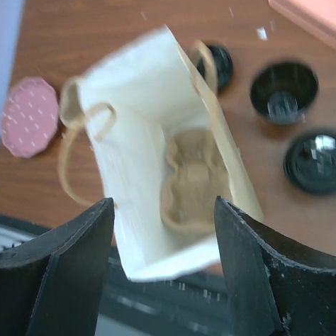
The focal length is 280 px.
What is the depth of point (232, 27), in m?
0.519
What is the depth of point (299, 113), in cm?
37.2
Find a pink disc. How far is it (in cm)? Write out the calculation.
Position in the image: (29, 116)
Edge pixels: (29, 76), (29, 157)
Size in the image = 157 - 76 = 81 px
Actual size ~ 20.5 cm
Distance from the camera = focal length * actual size / size in the image = 280 * 20.5 / 81 = 70.9 cm
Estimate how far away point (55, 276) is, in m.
0.072
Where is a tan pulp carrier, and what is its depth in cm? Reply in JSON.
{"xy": [192, 183], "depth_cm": 43.5}
